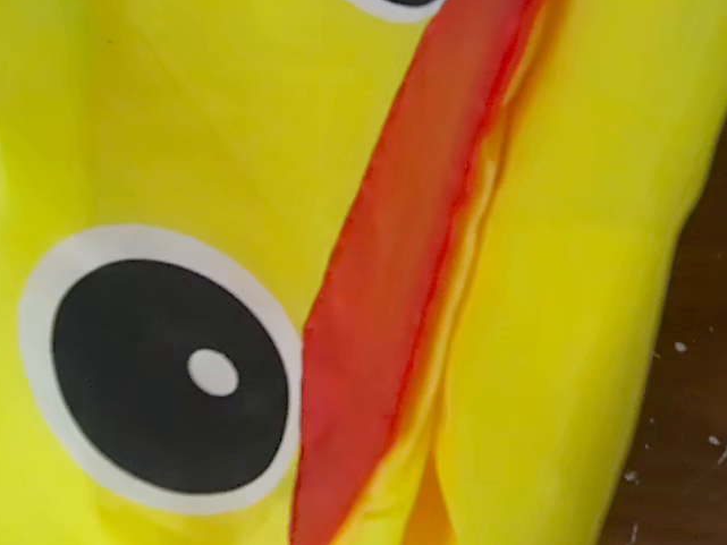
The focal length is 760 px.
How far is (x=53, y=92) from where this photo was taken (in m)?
0.176

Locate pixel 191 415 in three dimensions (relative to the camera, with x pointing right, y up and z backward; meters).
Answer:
(-0.033, -0.026, -0.161)

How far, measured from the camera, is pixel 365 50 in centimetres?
16.2

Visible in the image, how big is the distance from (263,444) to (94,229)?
5.6cm

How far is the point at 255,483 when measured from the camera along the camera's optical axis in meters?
0.158

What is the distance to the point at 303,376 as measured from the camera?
14.4 centimetres

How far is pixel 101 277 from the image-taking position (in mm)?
167

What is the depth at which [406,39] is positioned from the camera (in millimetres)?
158

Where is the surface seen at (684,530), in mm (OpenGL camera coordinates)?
(102, -76, -235)

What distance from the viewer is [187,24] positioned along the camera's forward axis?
0.591ft

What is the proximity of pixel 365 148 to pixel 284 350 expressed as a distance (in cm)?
4.2

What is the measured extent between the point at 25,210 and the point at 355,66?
7.6cm

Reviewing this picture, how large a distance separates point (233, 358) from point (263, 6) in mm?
74

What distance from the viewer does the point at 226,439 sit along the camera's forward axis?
6.28 inches

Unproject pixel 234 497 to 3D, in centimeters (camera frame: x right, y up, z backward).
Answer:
(-2.4, -4.2, -15.9)

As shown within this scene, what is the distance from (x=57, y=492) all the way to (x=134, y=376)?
2.7 centimetres

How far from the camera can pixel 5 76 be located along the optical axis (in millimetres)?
179
